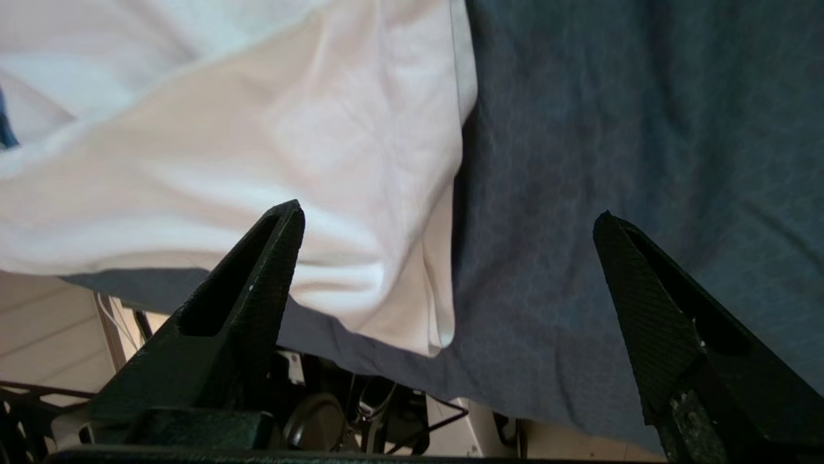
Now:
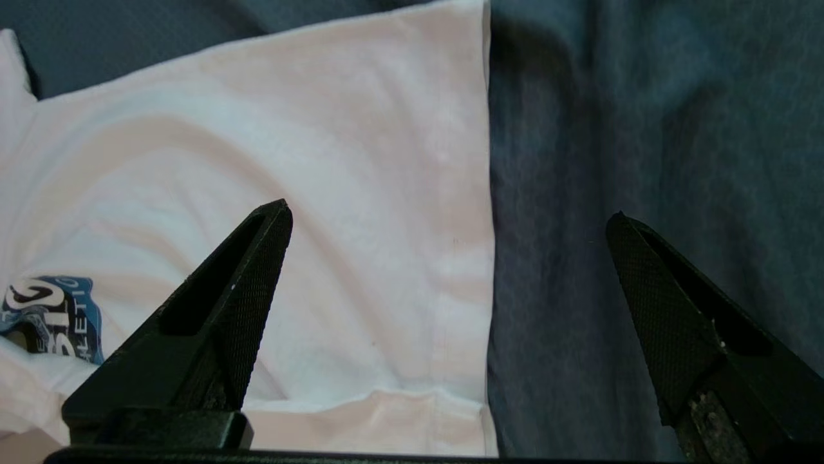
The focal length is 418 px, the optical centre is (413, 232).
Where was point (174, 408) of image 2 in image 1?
on the gripper
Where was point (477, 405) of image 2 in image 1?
out of view
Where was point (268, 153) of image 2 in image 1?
out of view
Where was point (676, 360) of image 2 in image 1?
on the gripper
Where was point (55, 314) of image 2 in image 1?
out of view
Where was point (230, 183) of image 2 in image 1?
out of view
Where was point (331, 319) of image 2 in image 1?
out of view
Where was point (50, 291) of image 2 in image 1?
out of view
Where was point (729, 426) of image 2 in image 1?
on the gripper
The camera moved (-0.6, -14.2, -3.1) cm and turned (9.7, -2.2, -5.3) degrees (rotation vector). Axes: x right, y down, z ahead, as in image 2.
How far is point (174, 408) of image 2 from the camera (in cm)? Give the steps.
In image 1: it moves with the camera, so can't triangulate
Depth: about 6.1 cm
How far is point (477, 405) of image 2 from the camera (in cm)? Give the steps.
In image 1: out of view, so can't triangulate
Depth: about 18.8 cm
